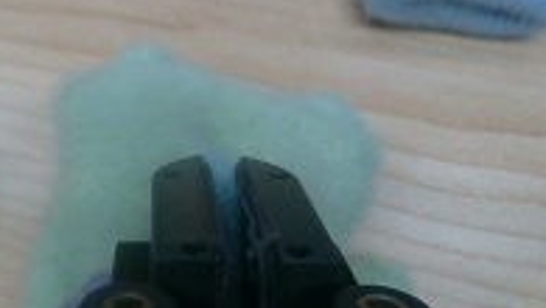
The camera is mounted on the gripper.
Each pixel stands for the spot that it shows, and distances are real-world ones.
I'd like to know the distance between point x=197, y=169 and point x=214, y=37. -> distance from point x=197, y=169 to point x=214, y=37 is roughly 9.5 centimetres
Would you say point x=79, y=228 is behind point x=483, y=74, depth-wise, from the camera's view? Return a boolean. -> False
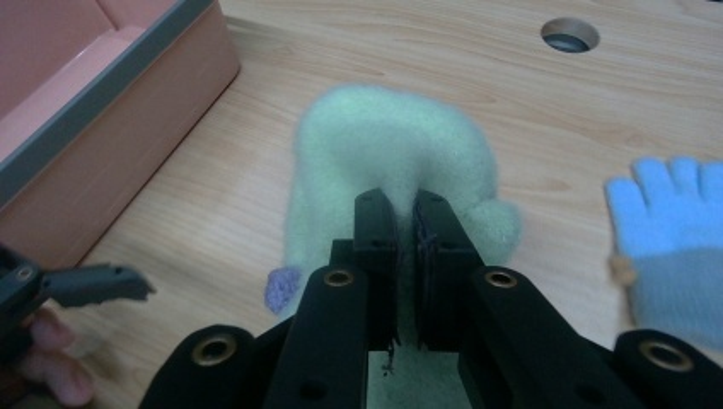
I'd like to know the distance between point x=133, y=207 and point x=121, y=174. -> distance from point x=133, y=207 to point x=121, y=174 is roughly 2.9 centimetres
Would you say point x=326, y=162 is behind point x=582, y=121, depth-wise, from the camera's view? Return a boolean. -> False
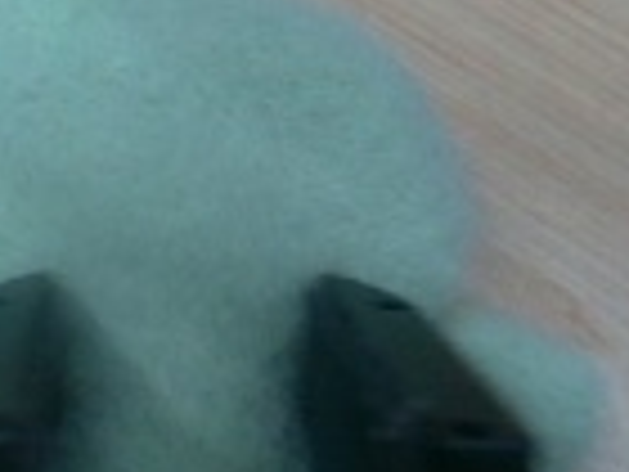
I'd like to know the distance between point x=204, y=74 and point x=276, y=155. -> distance from point x=204, y=74 to point x=276, y=155 is roughly 1.0 centimetres
Would you say point x=563, y=465 is behind point x=204, y=74, depth-wise, from the camera's view? Return a boolean. -> True
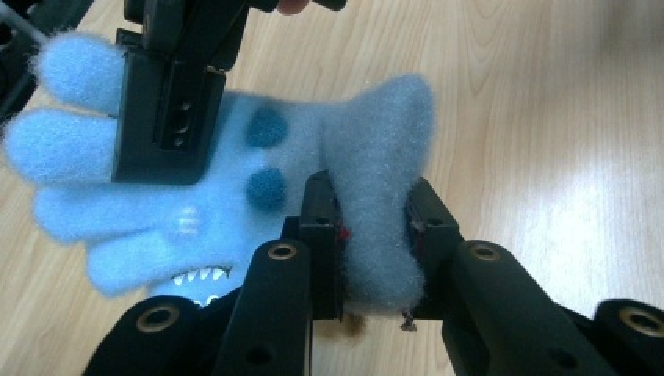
I'd like to know the distance between point x=495, y=176 and point x=375, y=157. -> distance from point x=495, y=176 to point x=375, y=157 is roughly 16.8 centimetres
Would you say point x=495, y=176 is behind point x=22, y=274, depth-wise, from the camera's view? Return a boolean. -> False
